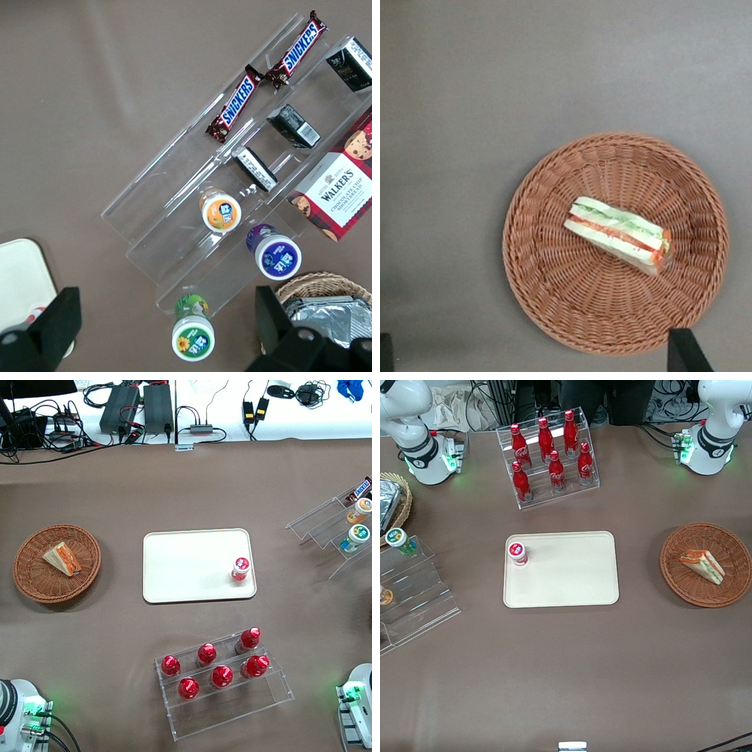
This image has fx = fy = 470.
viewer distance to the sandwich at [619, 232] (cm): 56.7
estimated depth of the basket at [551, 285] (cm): 65.5
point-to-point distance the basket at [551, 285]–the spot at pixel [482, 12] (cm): 38.3
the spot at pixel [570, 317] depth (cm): 64.1
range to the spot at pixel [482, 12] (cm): 64.1
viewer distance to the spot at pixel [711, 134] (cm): 65.4
